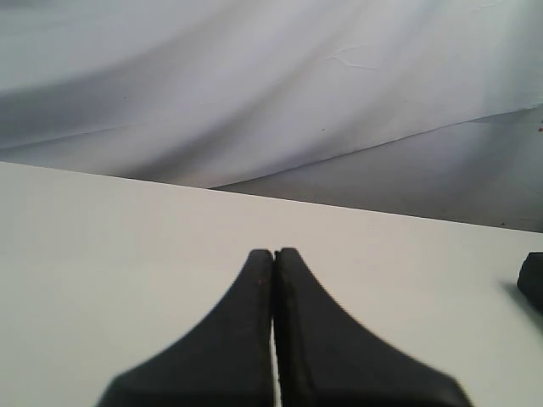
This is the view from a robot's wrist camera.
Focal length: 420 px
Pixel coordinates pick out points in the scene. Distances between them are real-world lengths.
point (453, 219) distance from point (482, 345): 603mm.
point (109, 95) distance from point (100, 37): 108mm.
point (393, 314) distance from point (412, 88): 551mm.
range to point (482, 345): 436mm.
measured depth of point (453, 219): 994mm.
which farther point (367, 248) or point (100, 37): Point (100, 37).
